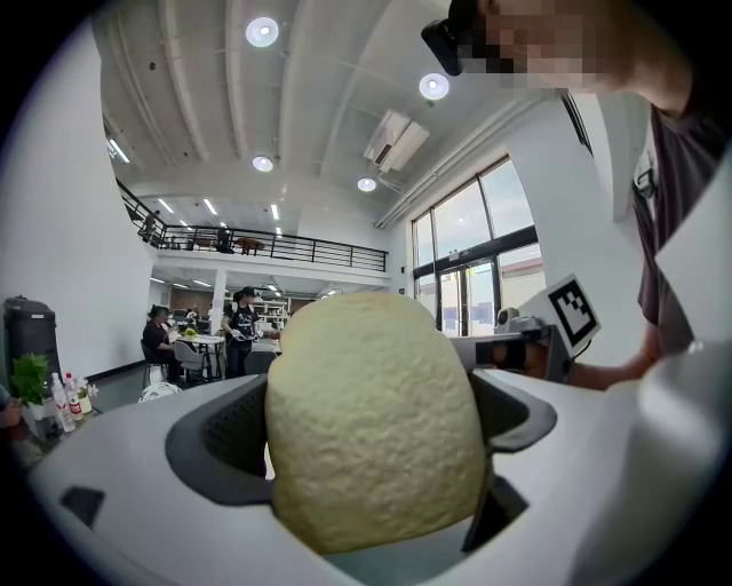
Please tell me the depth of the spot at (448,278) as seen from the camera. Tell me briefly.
Roughly 3.95 meters.
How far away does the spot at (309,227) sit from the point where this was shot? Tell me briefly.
The camera is 5.36 meters from the spot at (309,227).
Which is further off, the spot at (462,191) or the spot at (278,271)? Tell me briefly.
The more distant is the spot at (278,271).
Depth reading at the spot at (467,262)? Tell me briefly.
3.43 meters, roughly.
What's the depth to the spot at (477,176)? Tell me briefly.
Depth: 3.06 meters.
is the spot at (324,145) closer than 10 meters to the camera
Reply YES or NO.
YES.
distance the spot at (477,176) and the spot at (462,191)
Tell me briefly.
The distance is about 0.54 meters.
